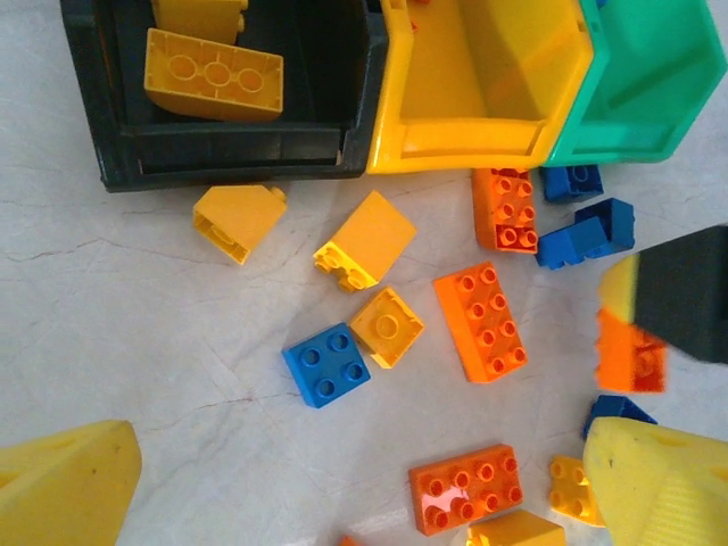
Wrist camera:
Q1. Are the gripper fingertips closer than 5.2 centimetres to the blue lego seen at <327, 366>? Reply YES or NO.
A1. NO

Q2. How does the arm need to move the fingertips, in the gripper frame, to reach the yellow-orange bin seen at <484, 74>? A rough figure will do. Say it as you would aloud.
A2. Eight centimetres to the right, six centimetres up, twenty-six centimetres forward

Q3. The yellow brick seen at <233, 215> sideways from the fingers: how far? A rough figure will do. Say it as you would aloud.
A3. Six centimetres to the left

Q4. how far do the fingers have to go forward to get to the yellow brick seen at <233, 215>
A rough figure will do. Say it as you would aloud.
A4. Twelve centimetres

